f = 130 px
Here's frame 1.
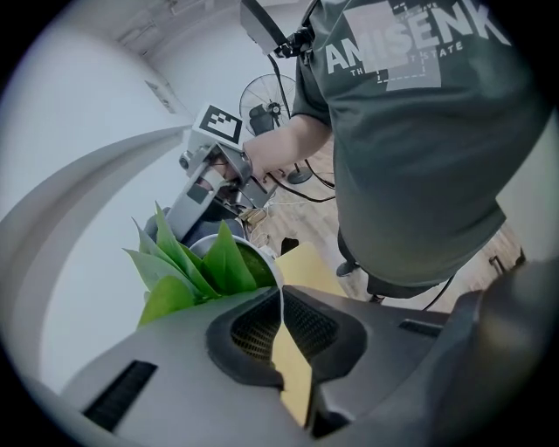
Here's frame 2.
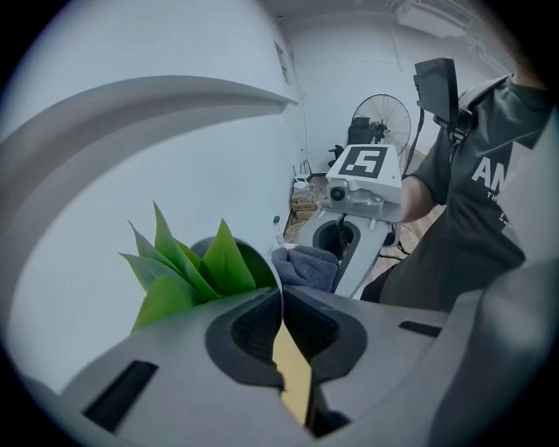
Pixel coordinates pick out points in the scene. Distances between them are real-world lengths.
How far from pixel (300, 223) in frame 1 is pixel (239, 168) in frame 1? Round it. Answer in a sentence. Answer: Pixel (239, 168) in frame 1 and pixel (300, 223) in frame 1 are 140 centimetres apart.
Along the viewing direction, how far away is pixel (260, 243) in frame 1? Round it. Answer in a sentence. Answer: The depth of pixel (260, 243) in frame 1 is 161 centimetres.
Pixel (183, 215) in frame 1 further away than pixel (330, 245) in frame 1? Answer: No.
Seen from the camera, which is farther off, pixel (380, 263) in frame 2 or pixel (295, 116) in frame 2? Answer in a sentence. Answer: Comparing pixel (380, 263) in frame 2 with pixel (295, 116) in frame 2, the object at greater depth is pixel (295, 116) in frame 2.
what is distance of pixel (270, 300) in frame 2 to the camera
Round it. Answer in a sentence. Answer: In camera coordinates, pixel (270, 300) in frame 2 has a depth of 9 centimetres.
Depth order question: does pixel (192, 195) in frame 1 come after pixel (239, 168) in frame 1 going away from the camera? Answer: No.
